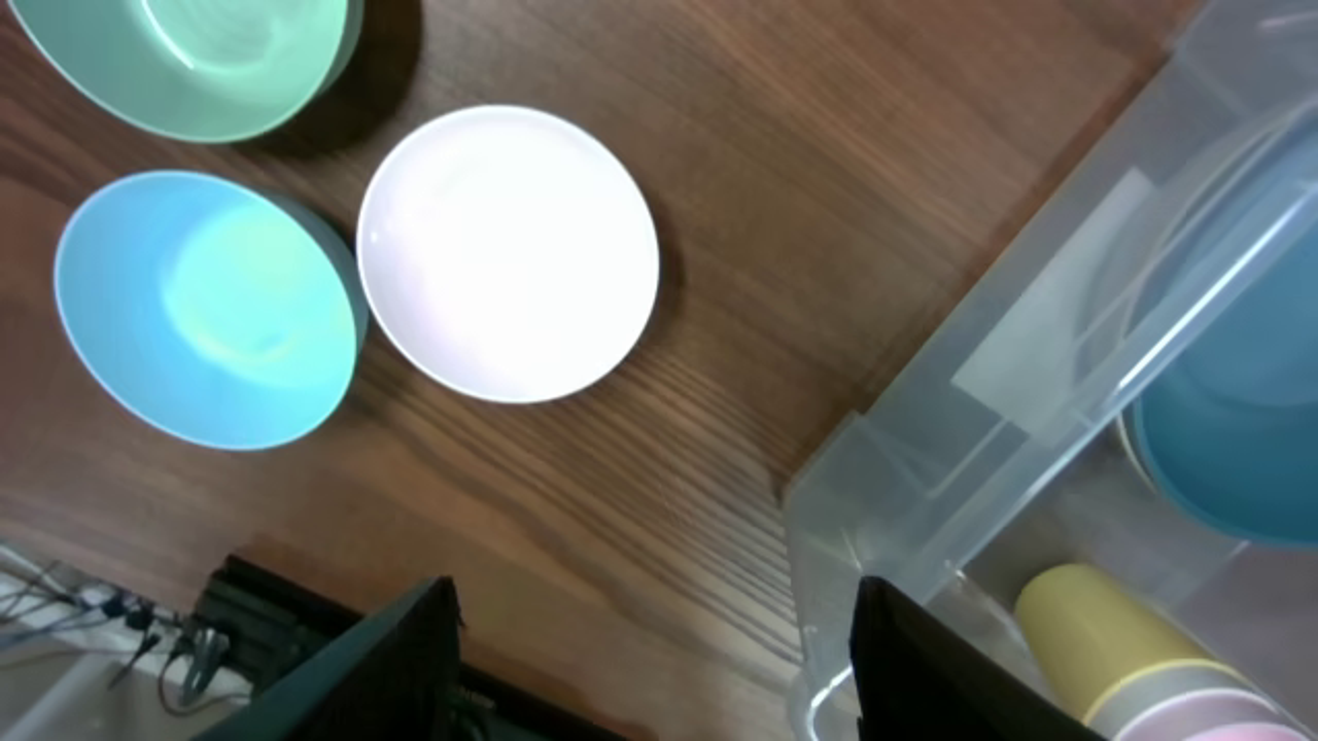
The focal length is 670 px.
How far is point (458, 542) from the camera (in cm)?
36.6
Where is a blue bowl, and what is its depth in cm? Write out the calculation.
Location: (209, 289)
Edge pixels: (165, 430), (245, 190)
Span in the image = √((245 - 165)² + (430 - 190)²) = 253 px
Actual span ≈ 11.3 cm
Distance from the camera = focal length · actual span / span in the image = 670 · 11.3 / 253 = 29.9 cm
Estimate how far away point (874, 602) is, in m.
0.088
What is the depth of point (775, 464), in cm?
35.2
